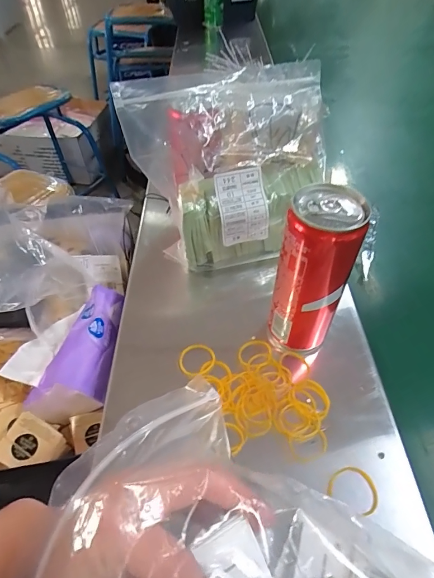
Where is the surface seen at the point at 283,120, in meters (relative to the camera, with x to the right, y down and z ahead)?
(0.070, -0.179, 0.389)

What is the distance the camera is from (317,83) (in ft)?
1.281

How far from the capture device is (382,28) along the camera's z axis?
1517mm

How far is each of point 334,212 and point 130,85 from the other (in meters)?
0.220

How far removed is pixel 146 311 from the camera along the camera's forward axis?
1.650 ft

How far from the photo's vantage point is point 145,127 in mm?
351

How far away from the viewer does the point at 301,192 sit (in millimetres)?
264

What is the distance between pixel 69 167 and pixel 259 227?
149.8 cm

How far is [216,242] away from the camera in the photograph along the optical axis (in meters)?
0.391

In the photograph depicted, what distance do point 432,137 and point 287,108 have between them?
1.480 ft

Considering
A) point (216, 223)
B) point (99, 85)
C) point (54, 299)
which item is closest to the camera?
point (216, 223)

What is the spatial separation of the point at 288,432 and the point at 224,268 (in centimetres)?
19.4

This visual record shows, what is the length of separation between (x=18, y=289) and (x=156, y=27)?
150.8cm

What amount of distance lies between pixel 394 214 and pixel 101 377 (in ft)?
2.038

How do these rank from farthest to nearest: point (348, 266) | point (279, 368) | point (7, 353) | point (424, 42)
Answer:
point (424, 42) > point (7, 353) > point (279, 368) > point (348, 266)

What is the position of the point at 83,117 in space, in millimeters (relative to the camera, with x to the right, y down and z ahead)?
(-622, -799, 1706)

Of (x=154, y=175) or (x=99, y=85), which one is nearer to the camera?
(x=154, y=175)

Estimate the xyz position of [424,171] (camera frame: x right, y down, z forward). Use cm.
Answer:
(38.8, -21.9, 68.5)

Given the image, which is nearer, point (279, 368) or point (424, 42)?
point (279, 368)

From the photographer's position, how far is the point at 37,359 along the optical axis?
43.8 cm

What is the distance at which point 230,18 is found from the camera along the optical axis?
105.6cm

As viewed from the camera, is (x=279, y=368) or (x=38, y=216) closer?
(x=279, y=368)

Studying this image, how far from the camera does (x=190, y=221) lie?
371 millimetres
